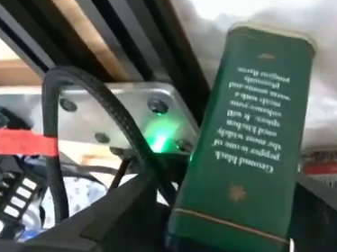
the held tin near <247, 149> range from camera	8 centimeters
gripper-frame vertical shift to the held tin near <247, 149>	up: 2 centimeters
